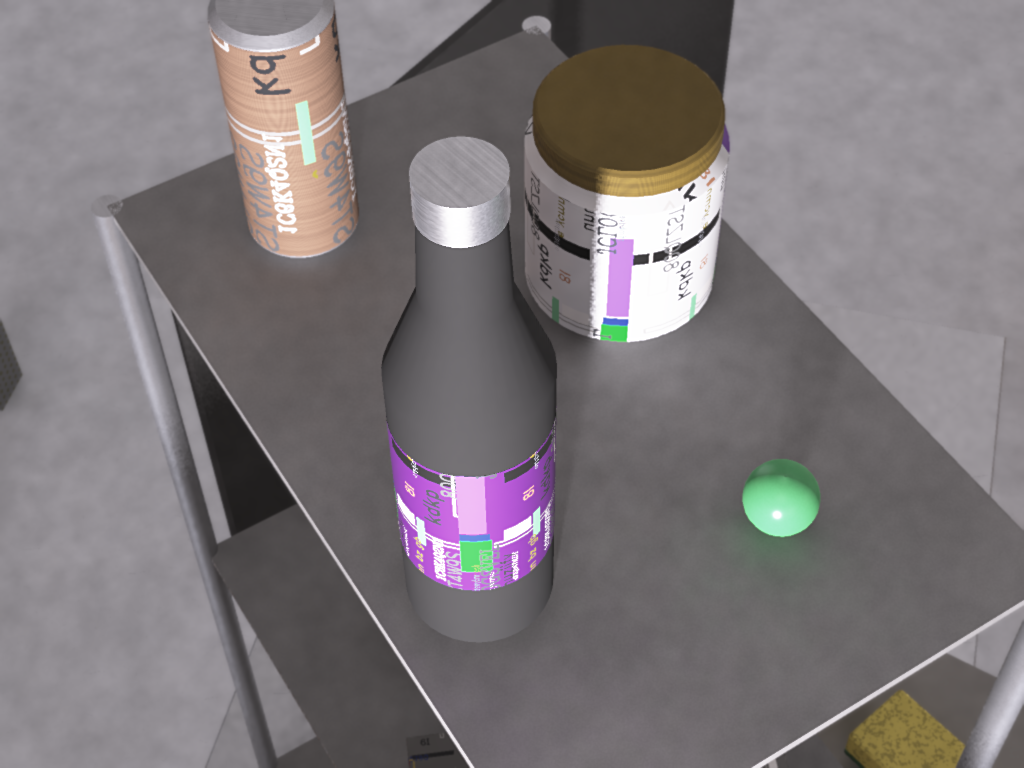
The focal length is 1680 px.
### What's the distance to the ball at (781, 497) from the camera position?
66.9 centimeters.

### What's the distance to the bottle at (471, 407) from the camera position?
54.7 centimeters.

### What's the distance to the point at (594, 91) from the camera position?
70.0 centimeters.

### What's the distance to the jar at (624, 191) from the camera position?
67.8 centimeters.

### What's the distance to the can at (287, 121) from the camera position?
71.6 centimeters.

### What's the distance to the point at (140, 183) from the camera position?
263.8 centimeters.

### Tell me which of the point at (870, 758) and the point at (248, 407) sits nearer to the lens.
The point at (248, 407).

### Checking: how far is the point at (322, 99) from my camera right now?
71.7 centimeters.

